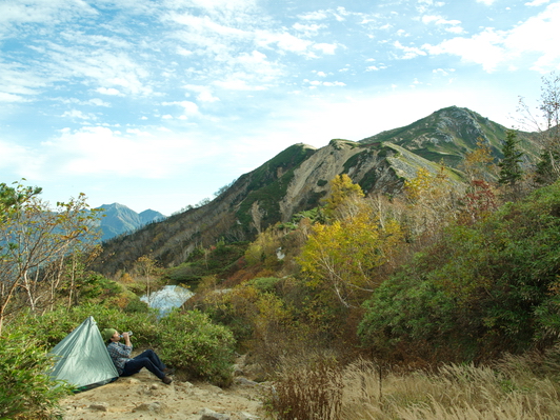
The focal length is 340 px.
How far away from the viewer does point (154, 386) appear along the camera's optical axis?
7.29 m

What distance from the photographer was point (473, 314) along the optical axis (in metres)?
7.43

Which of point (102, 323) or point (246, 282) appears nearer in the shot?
point (102, 323)

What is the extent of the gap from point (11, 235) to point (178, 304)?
24.5 meters

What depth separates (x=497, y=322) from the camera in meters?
6.88

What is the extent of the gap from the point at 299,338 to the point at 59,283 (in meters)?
10.7

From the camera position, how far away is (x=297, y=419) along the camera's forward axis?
4.42 meters

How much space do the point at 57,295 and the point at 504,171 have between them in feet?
111

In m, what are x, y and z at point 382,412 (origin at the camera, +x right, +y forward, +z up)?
(1.29, 4.24, -2.53)

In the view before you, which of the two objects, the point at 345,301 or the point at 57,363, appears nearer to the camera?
the point at 57,363

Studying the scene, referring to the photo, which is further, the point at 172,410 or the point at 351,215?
the point at 351,215

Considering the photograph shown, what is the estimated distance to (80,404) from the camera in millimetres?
5762

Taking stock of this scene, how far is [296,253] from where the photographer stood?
116 feet

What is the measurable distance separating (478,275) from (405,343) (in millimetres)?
2828

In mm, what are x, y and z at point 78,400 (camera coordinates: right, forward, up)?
(-3540, 6076, -3354)

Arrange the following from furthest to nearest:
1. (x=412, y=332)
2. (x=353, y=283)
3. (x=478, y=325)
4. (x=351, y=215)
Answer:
(x=351, y=215) → (x=353, y=283) → (x=412, y=332) → (x=478, y=325)

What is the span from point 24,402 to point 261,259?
40.2m

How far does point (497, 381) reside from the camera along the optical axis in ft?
15.8

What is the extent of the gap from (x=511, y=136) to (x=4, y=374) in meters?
34.2

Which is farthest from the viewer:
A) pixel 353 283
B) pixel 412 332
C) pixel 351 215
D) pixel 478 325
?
pixel 351 215

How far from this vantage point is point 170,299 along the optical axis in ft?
104

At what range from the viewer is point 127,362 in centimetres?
780

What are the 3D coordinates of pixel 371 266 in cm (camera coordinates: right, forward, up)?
(430, 1597, -268)
